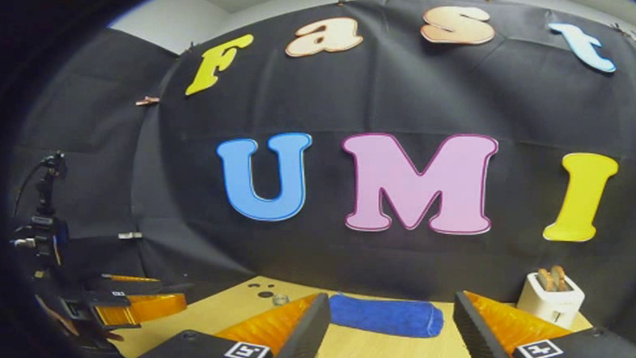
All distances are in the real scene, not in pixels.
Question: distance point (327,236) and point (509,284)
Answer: Around 54.9 cm.

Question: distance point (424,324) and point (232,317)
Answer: Around 60.8 cm.

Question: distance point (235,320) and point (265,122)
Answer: Around 70.0 cm.

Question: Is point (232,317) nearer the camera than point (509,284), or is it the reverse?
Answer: Point (509,284), by the look of it.

